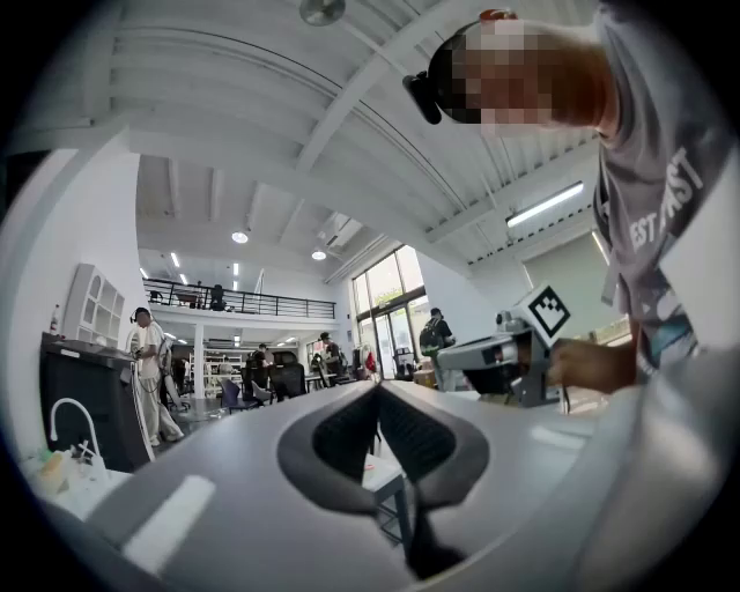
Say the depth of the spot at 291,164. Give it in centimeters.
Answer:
112.8 cm
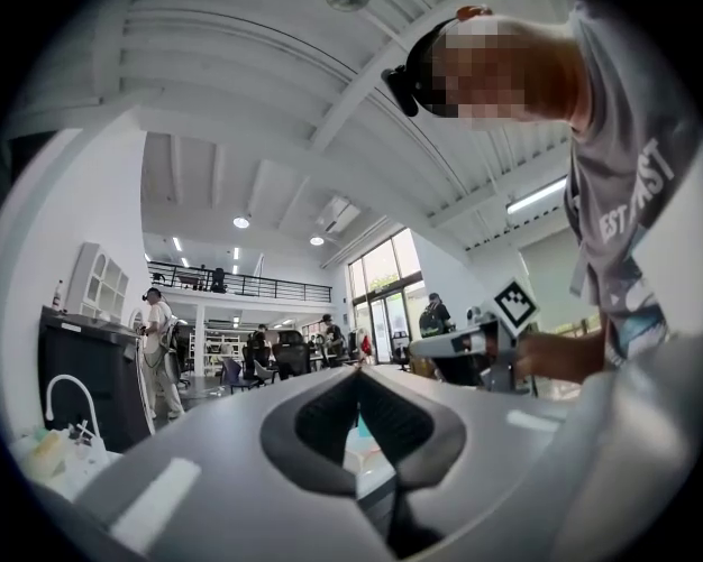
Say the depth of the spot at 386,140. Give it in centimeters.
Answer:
132.0 cm
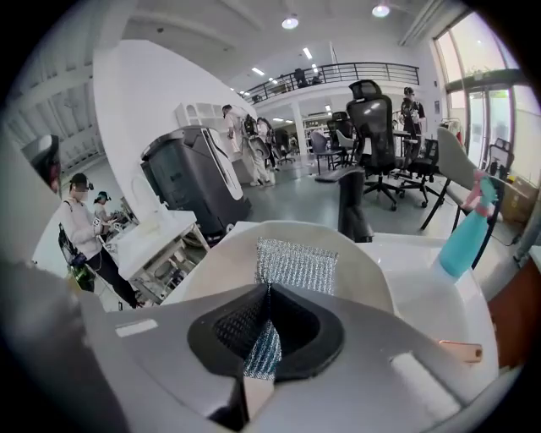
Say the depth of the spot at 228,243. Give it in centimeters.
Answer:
24.3 cm
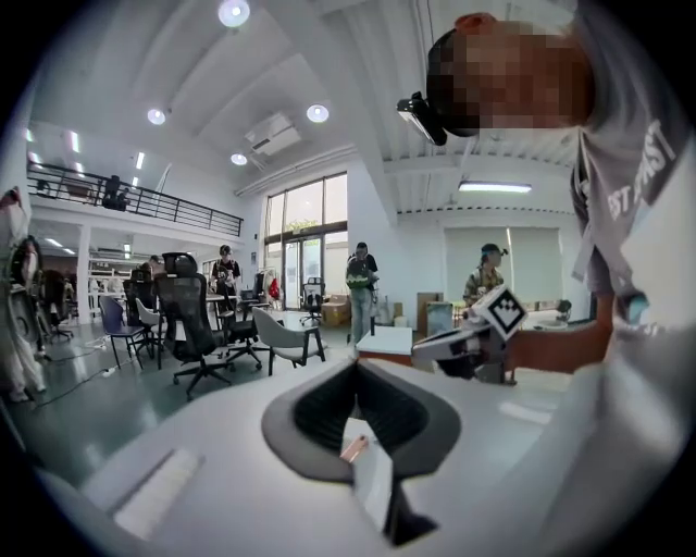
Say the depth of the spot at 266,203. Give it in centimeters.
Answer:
578.8 cm
